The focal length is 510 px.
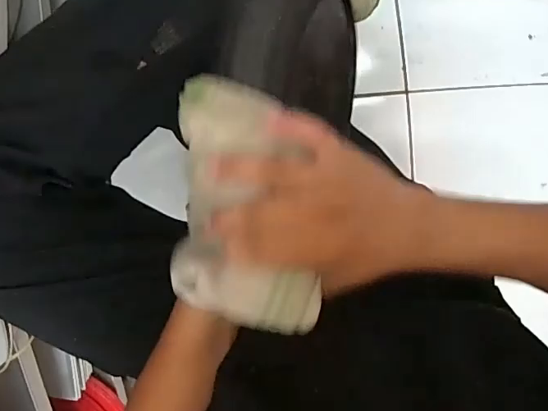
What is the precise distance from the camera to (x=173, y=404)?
1.289 ft

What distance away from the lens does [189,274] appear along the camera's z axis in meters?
0.321

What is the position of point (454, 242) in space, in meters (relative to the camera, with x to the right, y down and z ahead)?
(0.122, 0.025, 0.323)

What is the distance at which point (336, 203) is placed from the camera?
12.32 inches

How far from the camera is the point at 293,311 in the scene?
31.6 cm

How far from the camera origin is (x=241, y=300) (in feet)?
1.034

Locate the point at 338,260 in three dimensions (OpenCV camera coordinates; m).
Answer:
(0.041, 0.035, 0.318)

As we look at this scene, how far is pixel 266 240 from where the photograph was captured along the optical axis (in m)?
0.314

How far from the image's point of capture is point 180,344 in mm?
397

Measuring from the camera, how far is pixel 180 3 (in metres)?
0.414

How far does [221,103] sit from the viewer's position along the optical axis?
1.063 ft

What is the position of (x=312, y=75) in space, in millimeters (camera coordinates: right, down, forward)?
(27, -87, 329)
